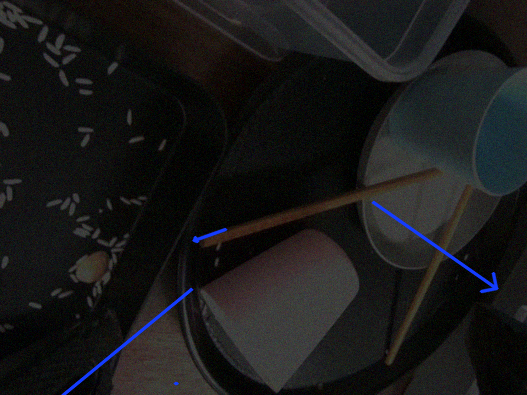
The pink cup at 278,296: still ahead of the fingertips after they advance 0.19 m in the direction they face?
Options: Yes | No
No
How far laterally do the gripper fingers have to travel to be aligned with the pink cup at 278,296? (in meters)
0.010 m left
